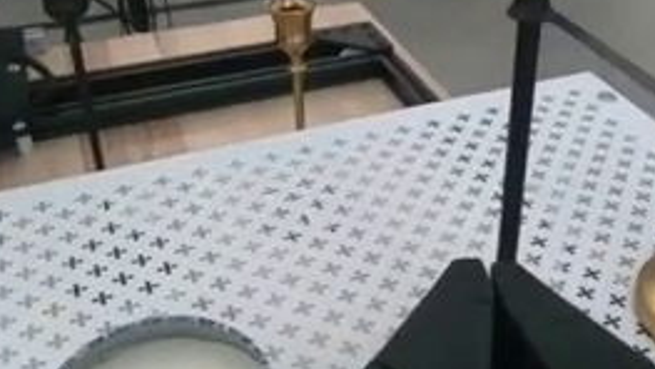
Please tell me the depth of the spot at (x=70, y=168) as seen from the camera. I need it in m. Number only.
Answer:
0.641
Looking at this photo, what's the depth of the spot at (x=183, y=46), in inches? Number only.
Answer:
30.8
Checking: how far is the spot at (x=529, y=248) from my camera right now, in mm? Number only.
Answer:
308
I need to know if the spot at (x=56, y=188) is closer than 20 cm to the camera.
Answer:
No
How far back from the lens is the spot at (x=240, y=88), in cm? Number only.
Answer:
71.7
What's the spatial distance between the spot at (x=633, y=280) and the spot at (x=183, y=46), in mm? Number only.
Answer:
576
